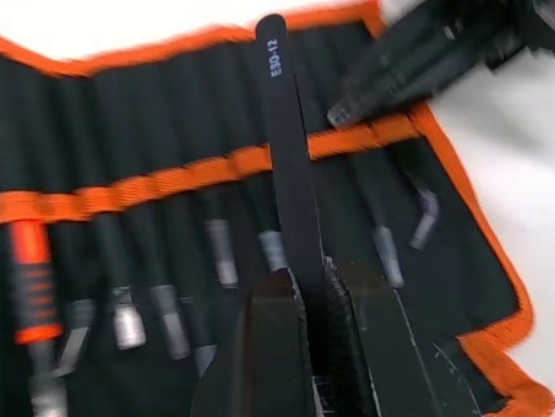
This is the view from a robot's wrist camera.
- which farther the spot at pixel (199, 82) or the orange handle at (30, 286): the spot at pixel (199, 82)
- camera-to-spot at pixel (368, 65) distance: 19.8 cm
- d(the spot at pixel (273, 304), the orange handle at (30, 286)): 11.7 cm
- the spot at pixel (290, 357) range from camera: 6.4 cm
